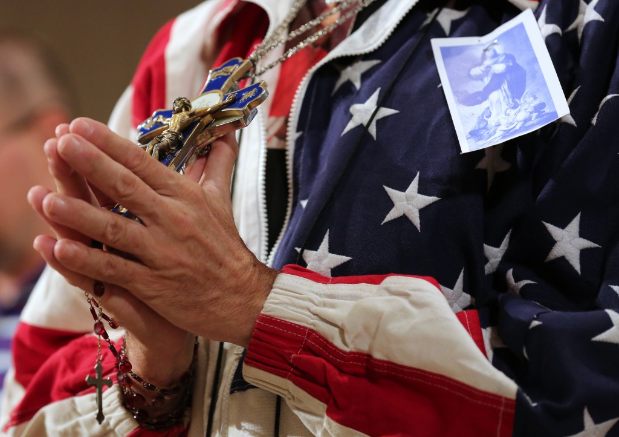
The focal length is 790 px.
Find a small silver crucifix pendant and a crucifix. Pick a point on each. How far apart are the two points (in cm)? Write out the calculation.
Small silver crucifix pendant: at (99, 389), depth ≈ 51.4 cm
Crucifix: at (201, 118), depth ≈ 55.1 cm
Difference in the image plane ≈ 19.2 cm
Depth difference = 55.1 - 51.4 = 3.7 cm
Straight-line distance = √(difference in the image plane² + depth difference²) = √(19.2² + 3.7²) = 19.6 cm
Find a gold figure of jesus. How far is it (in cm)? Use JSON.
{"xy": [179, 125], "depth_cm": 54.3}
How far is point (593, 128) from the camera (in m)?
0.526
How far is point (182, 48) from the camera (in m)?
0.731
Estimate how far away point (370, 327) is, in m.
0.492
